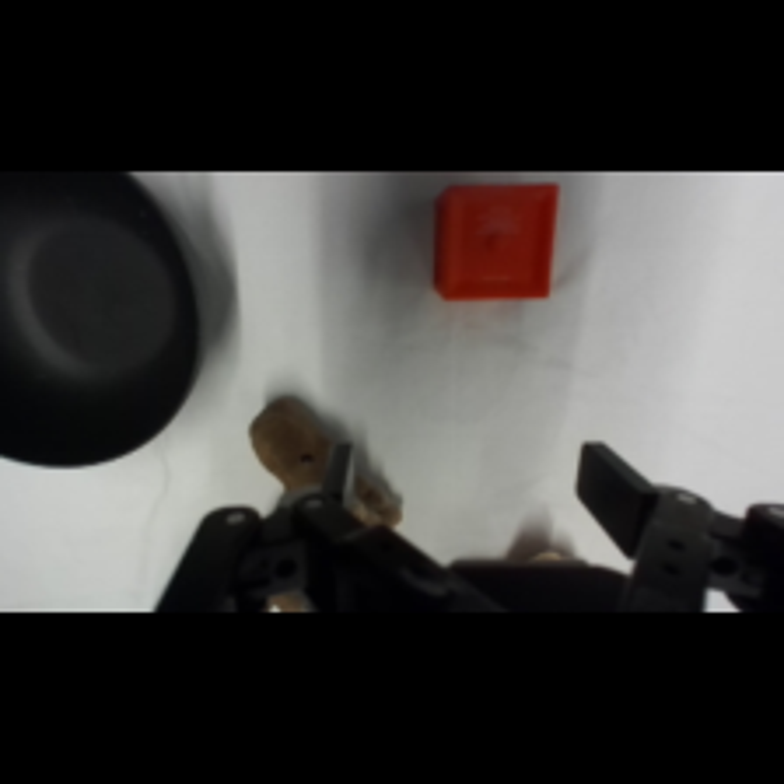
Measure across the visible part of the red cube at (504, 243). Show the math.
Actual size ≈ 5.8 cm
Edge pixels: (439, 243), (551, 243)
Apparent size = 551 - 439 = 112 px
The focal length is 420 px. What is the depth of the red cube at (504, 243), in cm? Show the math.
Distance = focal length * actual size / apparent size = 420 * 5.8 / 112 = 21.8 cm
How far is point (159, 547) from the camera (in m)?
0.322
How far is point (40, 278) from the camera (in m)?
0.263
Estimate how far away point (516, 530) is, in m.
0.318
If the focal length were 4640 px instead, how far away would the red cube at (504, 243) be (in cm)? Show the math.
Distance = focal length * actual size / apparent size = 4640 * 5.8 / 112 = 240.3 cm
